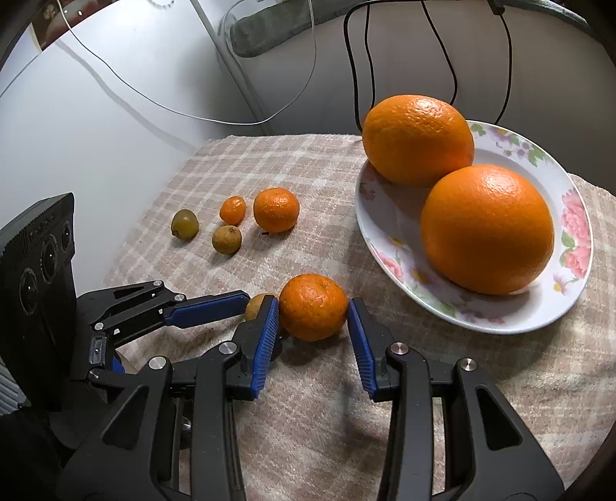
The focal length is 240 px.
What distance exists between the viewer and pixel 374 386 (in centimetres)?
6.5

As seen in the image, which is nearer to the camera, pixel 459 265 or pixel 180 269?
pixel 459 265

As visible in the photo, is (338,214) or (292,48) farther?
(292,48)

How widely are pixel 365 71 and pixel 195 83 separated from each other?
0.313m

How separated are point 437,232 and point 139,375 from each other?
13.1 cm

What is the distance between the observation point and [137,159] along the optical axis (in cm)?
30.2

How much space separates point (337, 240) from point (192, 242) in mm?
159

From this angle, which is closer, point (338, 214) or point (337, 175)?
point (338, 214)

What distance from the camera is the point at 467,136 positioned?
0.100m

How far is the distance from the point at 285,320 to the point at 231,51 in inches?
19.39

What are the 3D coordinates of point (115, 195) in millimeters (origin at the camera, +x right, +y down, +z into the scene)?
(-318, -79, 284)

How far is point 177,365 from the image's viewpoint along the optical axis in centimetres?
6.8

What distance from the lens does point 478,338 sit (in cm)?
10.1

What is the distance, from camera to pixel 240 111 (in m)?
0.452

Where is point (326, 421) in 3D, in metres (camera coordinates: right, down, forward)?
(0.009, 0.097, 0.103)

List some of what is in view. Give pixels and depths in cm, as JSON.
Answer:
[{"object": "mandarin", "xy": [313, 307], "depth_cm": 11.2}]

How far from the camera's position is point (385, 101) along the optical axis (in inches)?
4.61

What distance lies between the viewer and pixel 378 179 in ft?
0.512
